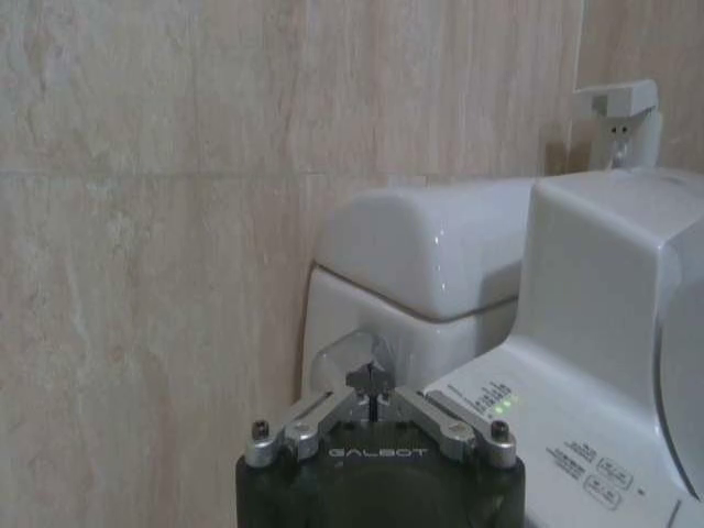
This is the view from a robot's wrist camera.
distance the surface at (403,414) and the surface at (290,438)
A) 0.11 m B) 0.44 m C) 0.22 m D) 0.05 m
D)
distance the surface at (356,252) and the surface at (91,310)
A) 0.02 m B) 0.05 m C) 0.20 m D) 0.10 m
C)
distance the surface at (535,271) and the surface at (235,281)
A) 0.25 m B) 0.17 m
A)
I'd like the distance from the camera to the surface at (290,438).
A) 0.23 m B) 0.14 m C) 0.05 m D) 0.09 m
B)
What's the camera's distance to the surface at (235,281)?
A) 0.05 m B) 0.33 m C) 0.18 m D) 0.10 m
B)
